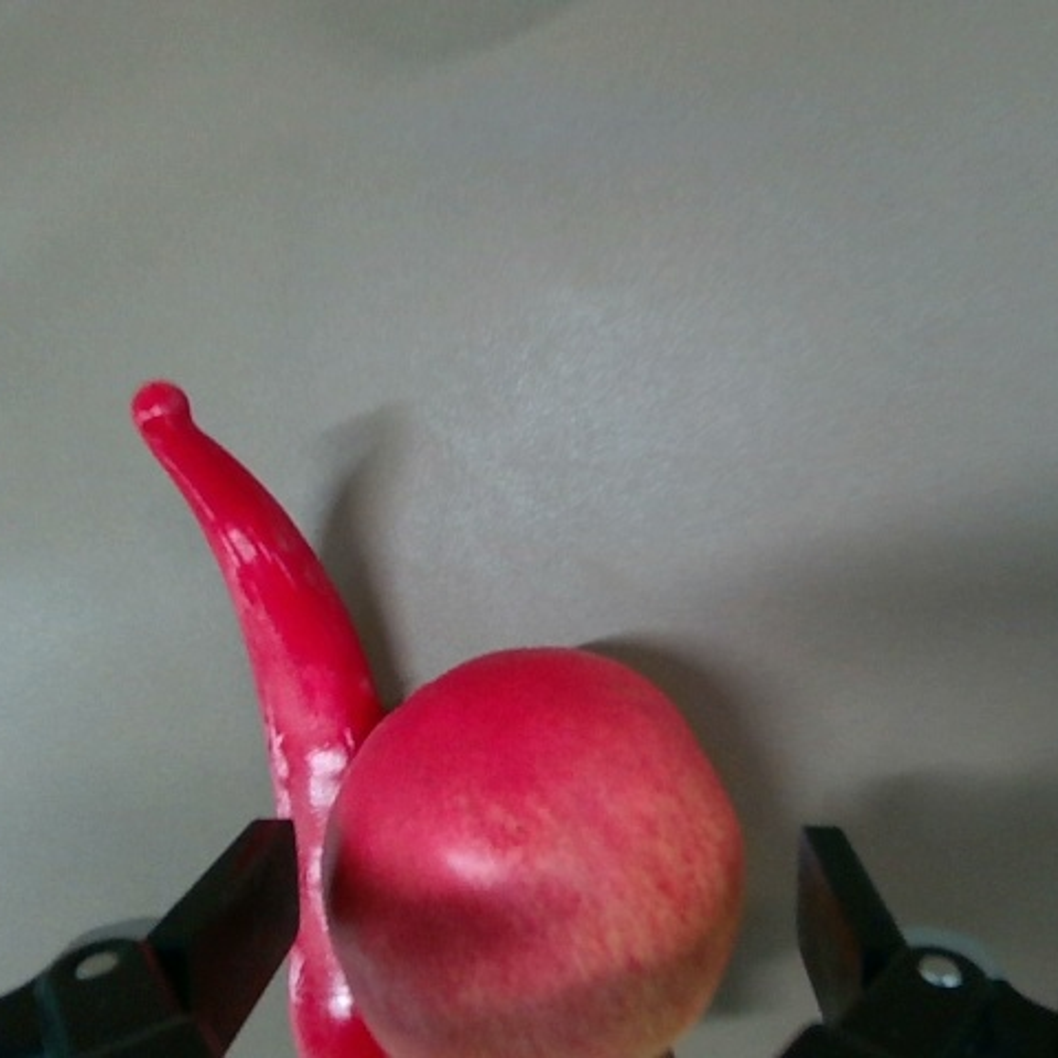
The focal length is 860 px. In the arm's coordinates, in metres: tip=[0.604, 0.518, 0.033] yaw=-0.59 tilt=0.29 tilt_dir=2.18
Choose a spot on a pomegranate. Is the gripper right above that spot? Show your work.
Pomegranate: pixel (538, 849)
Where the gripper would land: (555, 842)
Offset right in the image ≈ 0.010 m
Offset up in the image ≈ 0.013 m
Image right, in the arm's axes = (cos(yaw), sin(yaw)) = (cos(-0.59), sin(-0.59)) = (0.831, -0.556)
Image up, in the arm's axes = (-sin(yaw), cos(yaw)) = (0.556, 0.831)
Move = offset right × image right + offset up × image up = 0.010 × (0.831, -0.556) + 0.013 × (0.556, 0.831) = (0.016, 0.005) m
New position = tip + move = (0.604, 0.518) + (0.016, 0.005) = (0.620, 0.523) m
Distance to move = √(0.016² + 0.005²) = 0.017 m
Lined up (within 0.02 m)? 0.017 < 0.02, so yes
